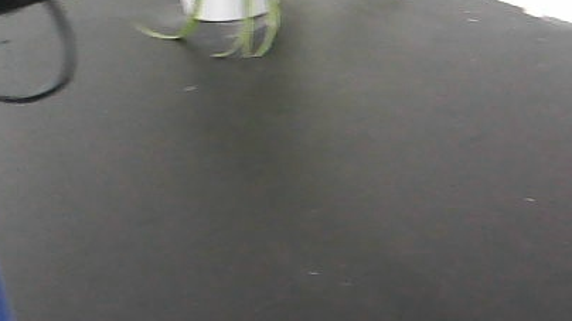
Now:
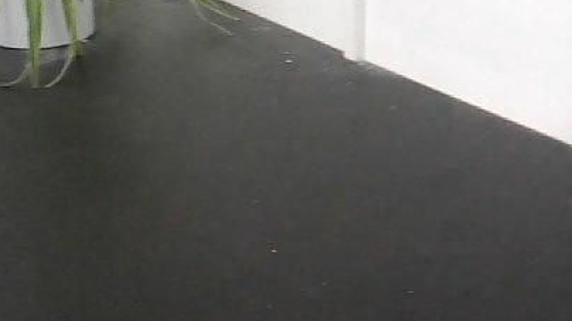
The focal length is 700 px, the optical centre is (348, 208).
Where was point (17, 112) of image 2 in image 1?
[243, 80]
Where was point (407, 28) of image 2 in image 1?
out of view
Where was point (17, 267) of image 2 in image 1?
[309, 217]
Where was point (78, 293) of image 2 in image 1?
[371, 238]
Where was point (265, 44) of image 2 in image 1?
[443, 5]
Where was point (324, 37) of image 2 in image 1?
out of view
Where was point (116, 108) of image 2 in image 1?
[329, 73]
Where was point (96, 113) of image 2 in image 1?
[313, 79]
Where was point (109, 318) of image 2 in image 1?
[408, 260]
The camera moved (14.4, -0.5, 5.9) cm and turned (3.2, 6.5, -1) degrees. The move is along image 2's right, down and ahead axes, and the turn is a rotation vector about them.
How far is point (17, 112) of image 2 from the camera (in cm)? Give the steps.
In image 1: (243, 80)
Lens distortion: small
Corrected for the turn = (243, 80) rotated by (-3.2, -6.5, 1) degrees = (163, 115)
Shift in x = 163 - 17 = 146 px
Pixels from centre = 163 - 348 = -185 px
Depth = (focal length * move right - pixels from centre * move ahead) / shift = (700 * 14.4 - (-185) * 5.9) / 146 = (10080 - (-1091.5)) / 146 = 11171.5 / 146 = 76.5 cm
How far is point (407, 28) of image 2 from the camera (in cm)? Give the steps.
In image 1: out of view, so can't triangulate
Depth by eye: about 89.3 cm
